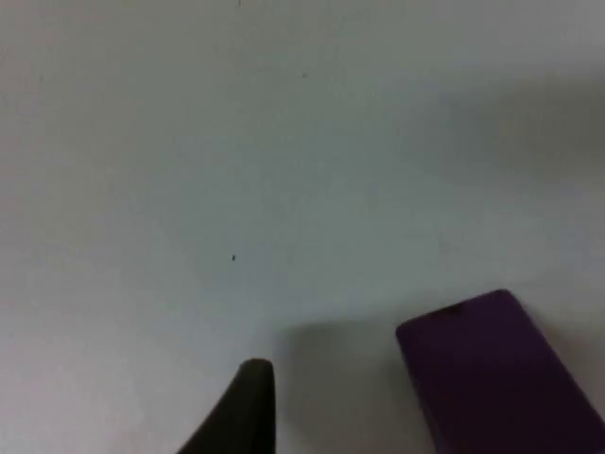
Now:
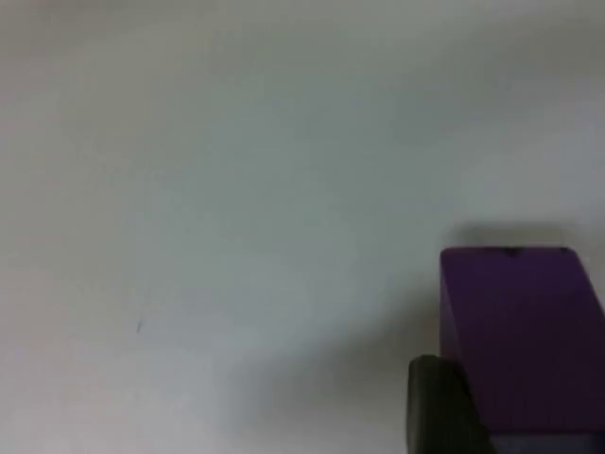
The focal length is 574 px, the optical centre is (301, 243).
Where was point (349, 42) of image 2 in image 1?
[523, 12]
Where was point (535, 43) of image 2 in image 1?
out of view
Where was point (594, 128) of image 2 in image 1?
out of view
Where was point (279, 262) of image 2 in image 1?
[387, 224]
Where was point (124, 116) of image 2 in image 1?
[266, 25]
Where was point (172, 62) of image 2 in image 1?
out of view
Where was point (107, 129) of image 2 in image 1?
[244, 33]
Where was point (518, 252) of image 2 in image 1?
moved
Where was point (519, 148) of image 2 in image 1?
out of view
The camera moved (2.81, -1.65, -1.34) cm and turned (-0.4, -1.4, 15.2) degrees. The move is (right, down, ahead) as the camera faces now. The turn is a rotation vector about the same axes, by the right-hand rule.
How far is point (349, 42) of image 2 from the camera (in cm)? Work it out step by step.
In image 1: (523, 12)
Lens distortion: small
With the camera's turn undone = (523, 12) rotated by (0.4, 1.4, -15.2) degrees = (470, -47)
Disparity in x = 470 - 349 = 121 px
Pixels from centre = 470 - 301 = 169 px
Depth = (focal length × move right - pixels from centre × move ahead) / disparity = (574 × 2.81 - 169 × (-1.34)) / 121 = (1612.94 - (-226.46)) / 121 = 1839.4 / 121 = 15.2 cm
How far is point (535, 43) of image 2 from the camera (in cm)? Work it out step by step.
In image 1: out of view, so can't triangulate
Estimated depth ≈ 15.4 cm
